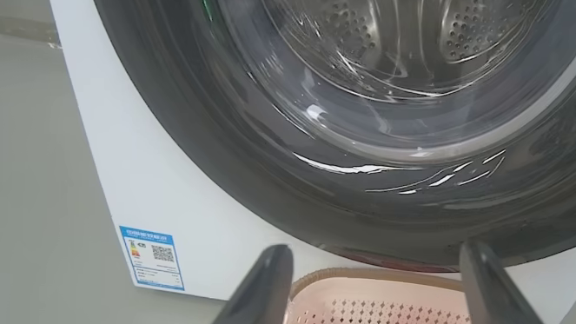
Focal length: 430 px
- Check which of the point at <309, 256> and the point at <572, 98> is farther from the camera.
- It would be the point at <309, 256>.
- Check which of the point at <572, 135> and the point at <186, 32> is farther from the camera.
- It would be the point at <186, 32>.
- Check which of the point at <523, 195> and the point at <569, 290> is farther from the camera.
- It would be the point at <569, 290>.
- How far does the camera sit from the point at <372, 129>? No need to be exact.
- Approximately 0.40 meters.
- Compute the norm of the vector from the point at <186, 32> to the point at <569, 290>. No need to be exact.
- ~0.48 meters
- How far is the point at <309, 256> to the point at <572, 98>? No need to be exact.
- It's about 0.32 meters.
